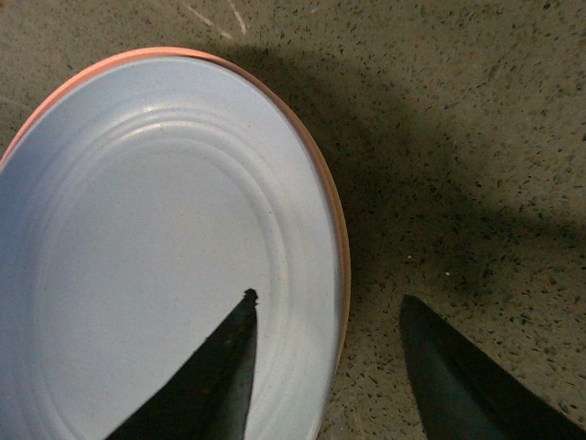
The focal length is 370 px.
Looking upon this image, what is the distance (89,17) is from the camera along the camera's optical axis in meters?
0.260

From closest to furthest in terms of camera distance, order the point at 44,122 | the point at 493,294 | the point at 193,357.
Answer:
the point at 193,357 < the point at 493,294 < the point at 44,122

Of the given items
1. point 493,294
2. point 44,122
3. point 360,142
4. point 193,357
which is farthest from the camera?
point 44,122

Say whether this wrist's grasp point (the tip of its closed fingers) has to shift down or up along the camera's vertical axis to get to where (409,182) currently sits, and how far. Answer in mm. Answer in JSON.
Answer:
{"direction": "up", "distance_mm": 41}

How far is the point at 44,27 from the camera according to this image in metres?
0.279

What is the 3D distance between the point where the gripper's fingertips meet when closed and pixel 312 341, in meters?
0.048

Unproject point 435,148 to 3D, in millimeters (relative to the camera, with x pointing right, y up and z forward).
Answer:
(62, 33, 158)

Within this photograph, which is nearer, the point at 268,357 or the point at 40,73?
the point at 268,357

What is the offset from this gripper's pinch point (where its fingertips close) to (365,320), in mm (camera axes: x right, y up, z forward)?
(24, -20, 61)

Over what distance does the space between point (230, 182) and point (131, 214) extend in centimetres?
6.2

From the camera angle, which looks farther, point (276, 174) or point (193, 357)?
point (276, 174)

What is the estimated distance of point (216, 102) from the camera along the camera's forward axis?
0.540 ft

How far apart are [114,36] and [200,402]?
265 millimetres

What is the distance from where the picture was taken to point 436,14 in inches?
6.50

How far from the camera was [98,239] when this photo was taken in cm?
20.0

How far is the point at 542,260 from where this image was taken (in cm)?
13.6

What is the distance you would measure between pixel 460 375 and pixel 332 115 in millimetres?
136

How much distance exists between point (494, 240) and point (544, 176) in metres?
0.031

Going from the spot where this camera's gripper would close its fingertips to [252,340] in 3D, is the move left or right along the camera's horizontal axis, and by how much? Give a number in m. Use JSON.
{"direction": "left", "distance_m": 0.019}

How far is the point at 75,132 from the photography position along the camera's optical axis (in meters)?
0.200

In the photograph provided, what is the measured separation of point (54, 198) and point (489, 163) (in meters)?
0.227

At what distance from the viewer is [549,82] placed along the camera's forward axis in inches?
5.68

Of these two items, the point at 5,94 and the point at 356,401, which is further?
the point at 5,94

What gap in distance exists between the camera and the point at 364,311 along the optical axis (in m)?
0.162

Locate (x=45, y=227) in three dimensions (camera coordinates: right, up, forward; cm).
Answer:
(-14.4, -0.2, 21.0)

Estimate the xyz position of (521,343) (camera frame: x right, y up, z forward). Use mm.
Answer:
(86, -45, 136)

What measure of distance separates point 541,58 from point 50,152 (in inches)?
9.63
